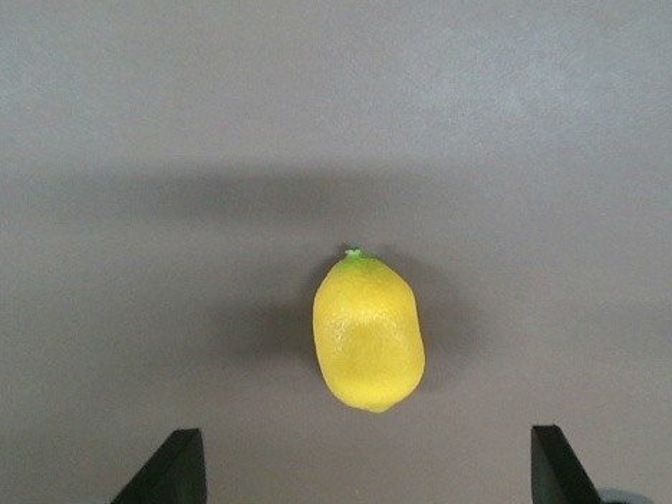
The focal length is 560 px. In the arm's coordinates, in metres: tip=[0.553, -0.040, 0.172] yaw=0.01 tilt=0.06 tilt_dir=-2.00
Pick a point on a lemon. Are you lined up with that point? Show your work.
Lemon: pixel (365, 315)
Going straight down, the gripper lands at: (388, 300)
Error right in the image ~ -0.012 m
Error up in the image ~ -0.006 m
Image right, in the arm's axes = (cos(yaw), sin(yaw)) = (cos(0.01), sin(0.01)) = (1.000, 0.010)
Image up, in the arm's axes = (-sin(yaw), cos(yaw)) = (-0.010, 1.000)
Move = error right * image right + error up * image up = -0.012 * (1.000, 0.010) + (-0.006) * (-0.010, 1.000) = (-0.012, -0.006) m
Target = tip + move = (0.553, -0.040) + (-0.012, -0.006) = (0.541, -0.046) m
Length of the move = sqrt((-0.012)**2 + (-0.006)**2) = 0.013 m
Lined up (within 0.02 m)? 0.013 < 0.02, so yes
